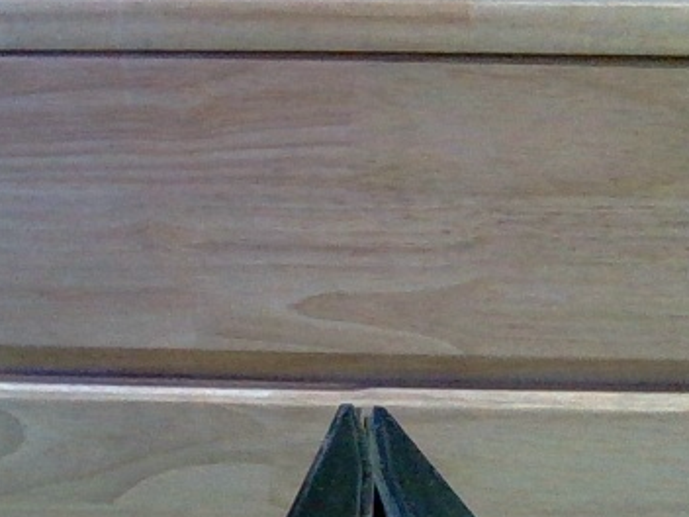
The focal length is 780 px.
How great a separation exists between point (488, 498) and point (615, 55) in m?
0.224

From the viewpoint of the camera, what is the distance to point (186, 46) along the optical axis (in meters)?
0.271

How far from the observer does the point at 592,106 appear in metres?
0.289

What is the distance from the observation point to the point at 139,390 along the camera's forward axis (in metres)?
0.362

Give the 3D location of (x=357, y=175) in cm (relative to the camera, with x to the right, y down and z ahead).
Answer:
(0.4, -3.2, 30.1)

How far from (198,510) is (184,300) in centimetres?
13.1

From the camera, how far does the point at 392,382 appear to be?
0.367 metres

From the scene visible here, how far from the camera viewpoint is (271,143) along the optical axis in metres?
0.293

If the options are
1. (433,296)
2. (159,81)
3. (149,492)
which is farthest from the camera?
(149,492)

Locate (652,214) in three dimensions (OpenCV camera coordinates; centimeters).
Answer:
(12.0, -1.7, 31.3)

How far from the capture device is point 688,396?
37.4 cm

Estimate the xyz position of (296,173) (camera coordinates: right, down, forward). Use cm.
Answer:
(-1.9, -3.3, 29.9)

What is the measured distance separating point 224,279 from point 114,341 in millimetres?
62

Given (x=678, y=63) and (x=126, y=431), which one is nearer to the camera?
(x=678, y=63)

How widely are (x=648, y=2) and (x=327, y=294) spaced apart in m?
0.162

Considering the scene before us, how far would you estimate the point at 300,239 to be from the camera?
0.316m

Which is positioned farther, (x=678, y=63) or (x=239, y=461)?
(x=239, y=461)

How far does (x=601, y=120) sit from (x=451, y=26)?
0.068 m

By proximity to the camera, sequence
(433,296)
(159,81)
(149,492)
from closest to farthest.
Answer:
1. (159,81)
2. (433,296)
3. (149,492)

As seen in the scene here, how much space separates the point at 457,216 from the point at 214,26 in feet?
0.387

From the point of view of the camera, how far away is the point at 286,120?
0.945ft

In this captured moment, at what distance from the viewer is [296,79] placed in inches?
11.02
